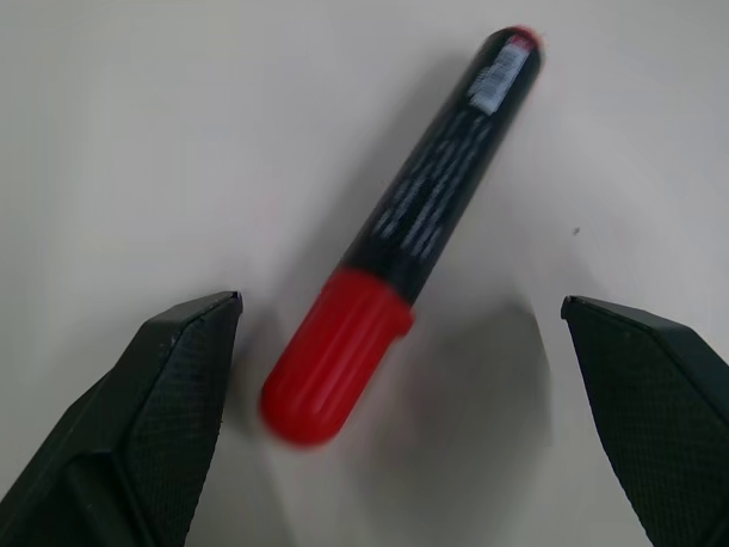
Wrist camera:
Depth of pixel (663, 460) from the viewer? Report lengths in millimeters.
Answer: Roughly 69 millimeters
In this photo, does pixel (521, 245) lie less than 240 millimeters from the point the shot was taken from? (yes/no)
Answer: Yes
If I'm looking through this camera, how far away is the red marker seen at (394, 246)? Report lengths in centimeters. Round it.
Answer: Roughly 10 centimeters
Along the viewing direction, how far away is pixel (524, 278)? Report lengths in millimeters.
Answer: Roughly 114 millimeters
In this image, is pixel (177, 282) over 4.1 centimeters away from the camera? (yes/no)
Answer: Yes
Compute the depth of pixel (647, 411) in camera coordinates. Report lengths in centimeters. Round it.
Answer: Roughly 7 centimeters
